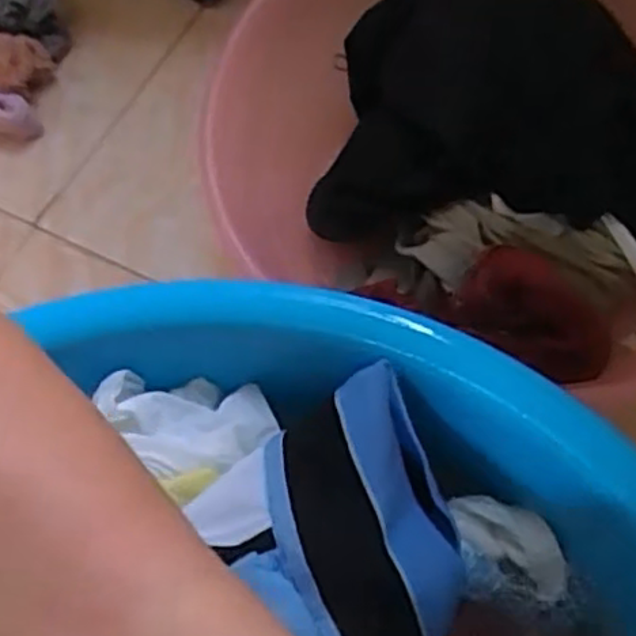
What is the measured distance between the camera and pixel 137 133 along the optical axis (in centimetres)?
64.1

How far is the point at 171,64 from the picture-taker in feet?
2.136

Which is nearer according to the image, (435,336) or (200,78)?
(435,336)

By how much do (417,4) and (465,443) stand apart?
0.303 metres

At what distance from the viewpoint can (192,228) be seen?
0.626 metres

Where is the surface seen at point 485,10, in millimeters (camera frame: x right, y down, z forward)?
(110, -201, 537)

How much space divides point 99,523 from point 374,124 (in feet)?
1.248

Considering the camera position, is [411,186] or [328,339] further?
[411,186]

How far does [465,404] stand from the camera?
36.8 centimetres

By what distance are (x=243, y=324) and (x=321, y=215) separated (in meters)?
0.186

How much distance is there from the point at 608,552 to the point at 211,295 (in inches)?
8.25

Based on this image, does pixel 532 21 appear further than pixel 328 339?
Yes

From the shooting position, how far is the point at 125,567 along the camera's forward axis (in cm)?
25.0

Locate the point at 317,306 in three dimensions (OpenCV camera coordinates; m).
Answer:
(0.000, -0.005, 0.377)

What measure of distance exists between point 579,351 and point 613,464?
4.33 inches

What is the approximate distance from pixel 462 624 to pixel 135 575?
0.620ft

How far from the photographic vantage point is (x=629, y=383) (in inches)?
15.41

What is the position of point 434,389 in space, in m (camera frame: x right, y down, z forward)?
(0.052, 0.032, 0.372)

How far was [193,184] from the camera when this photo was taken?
624 millimetres

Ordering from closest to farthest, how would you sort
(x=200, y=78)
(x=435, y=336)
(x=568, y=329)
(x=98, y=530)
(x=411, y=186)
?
(x=98, y=530), (x=435, y=336), (x=568, y=329), (x=411, y=186), (x=200, y=78)

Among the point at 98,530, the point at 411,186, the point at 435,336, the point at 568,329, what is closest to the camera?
the point at 98,530

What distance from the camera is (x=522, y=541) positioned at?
14.87 inches

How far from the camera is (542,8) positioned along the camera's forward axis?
21.23 inches
